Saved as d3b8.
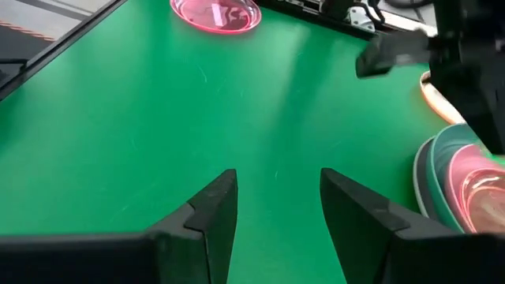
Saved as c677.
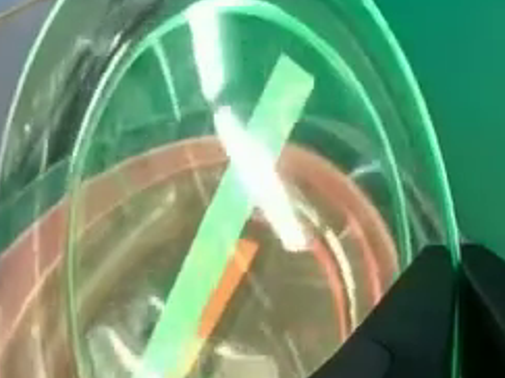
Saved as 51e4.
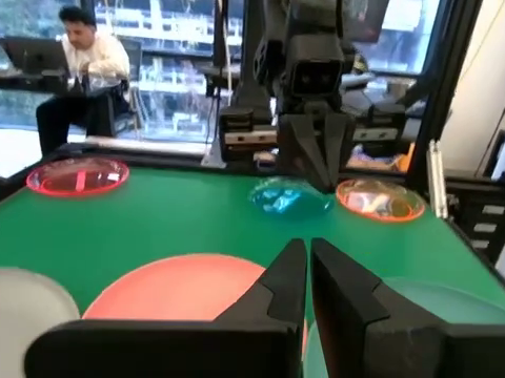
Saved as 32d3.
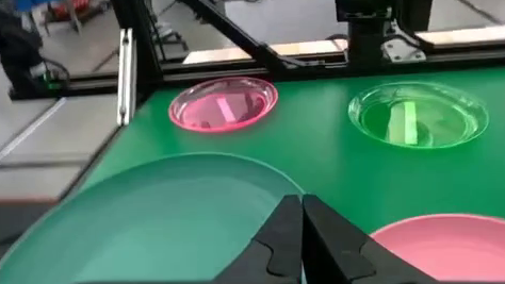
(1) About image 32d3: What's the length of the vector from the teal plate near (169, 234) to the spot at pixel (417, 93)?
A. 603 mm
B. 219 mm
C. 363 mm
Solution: C. 363 mm
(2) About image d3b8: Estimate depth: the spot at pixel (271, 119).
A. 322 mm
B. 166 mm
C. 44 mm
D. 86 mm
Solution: A. 322 mm
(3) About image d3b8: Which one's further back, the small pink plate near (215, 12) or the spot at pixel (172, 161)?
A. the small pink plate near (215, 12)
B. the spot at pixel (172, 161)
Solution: A. the small pink plate near (215, 12)
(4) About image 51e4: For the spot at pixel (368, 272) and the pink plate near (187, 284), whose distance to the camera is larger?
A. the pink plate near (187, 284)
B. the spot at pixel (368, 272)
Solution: A. the pink plate near (187, 284)
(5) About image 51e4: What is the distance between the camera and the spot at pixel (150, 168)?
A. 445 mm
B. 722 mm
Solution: B. 722 mm
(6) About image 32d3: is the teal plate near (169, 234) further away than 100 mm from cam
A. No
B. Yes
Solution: B. Yes
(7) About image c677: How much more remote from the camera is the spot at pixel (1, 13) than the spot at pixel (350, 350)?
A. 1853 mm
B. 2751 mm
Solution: B. 2751 mm
